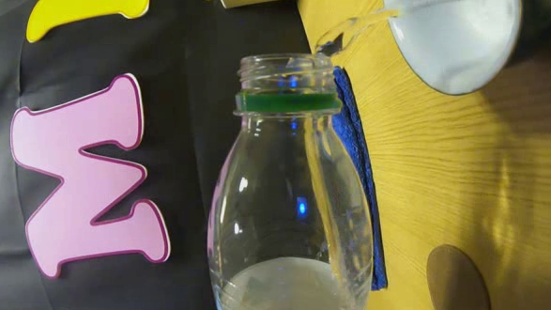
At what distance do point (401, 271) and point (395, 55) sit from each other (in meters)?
0.27

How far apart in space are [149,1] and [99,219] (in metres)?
0.52

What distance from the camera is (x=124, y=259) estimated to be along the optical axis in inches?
18.09

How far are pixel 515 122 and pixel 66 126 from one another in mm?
639

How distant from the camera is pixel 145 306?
44.6 centimetres

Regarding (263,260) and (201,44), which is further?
(201,44)

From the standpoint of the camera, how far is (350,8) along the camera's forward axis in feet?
0.98

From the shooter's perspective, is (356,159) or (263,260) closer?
(263,260)

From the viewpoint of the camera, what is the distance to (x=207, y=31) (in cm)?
56.3

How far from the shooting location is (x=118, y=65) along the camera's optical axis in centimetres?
52.0

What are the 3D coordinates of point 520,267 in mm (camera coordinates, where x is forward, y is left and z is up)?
(106, -123, -60)

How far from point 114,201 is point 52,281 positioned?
0.844 feet

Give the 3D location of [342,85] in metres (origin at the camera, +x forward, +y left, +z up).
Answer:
(0.383, -0.085, 0.105)

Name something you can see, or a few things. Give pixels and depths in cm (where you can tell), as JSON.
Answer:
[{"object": "clear water bottle", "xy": [291, 242]}, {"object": "round brown coaster", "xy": [458, 293], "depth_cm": 17.2}]

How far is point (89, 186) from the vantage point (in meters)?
0.47

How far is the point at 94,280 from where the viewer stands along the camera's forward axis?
17.58 inches

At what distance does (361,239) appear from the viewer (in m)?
0.09
